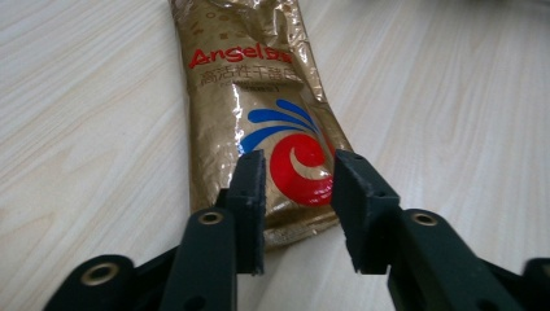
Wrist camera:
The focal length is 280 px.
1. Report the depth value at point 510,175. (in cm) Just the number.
16.9
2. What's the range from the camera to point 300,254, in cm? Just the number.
13.7
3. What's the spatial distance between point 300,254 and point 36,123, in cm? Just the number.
16.4
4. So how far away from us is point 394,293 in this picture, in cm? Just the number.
7.1
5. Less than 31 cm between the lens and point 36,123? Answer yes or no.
Yes
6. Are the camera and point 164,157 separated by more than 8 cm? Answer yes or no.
Yes
